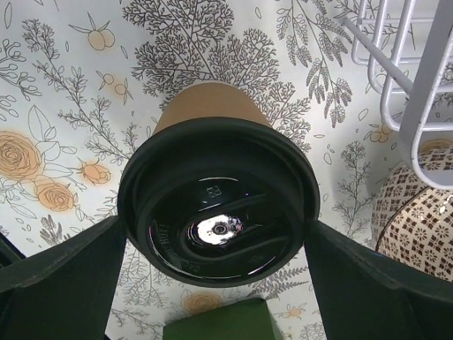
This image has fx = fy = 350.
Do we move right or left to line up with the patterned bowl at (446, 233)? I'd say right.
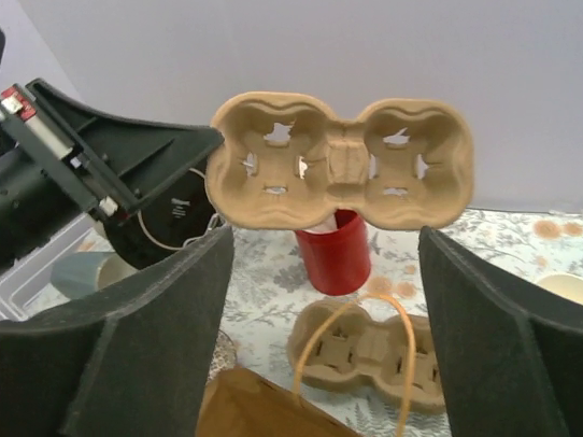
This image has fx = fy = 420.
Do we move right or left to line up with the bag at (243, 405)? I'd say left.
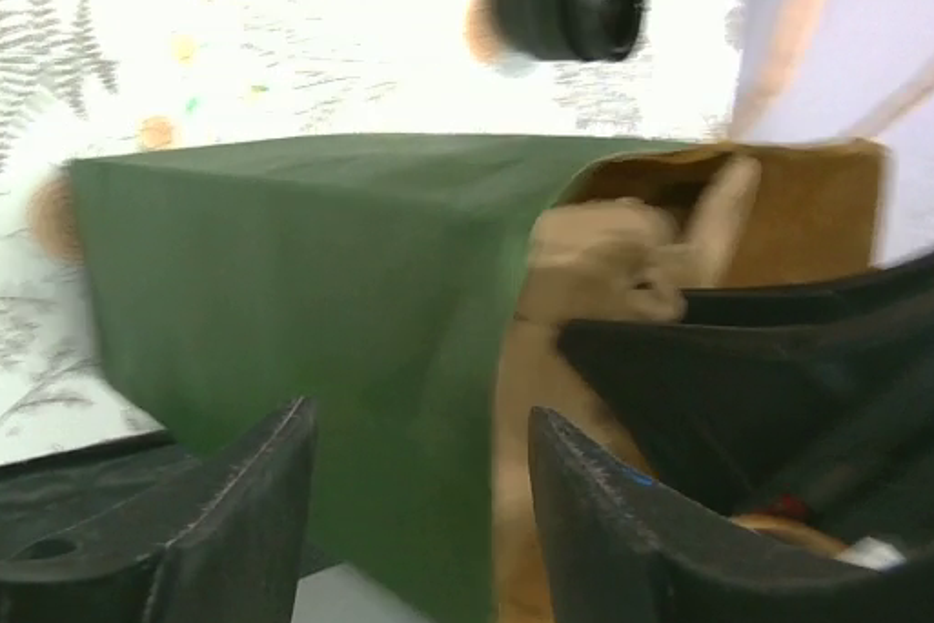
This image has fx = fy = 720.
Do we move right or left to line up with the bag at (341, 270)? I'd say left.
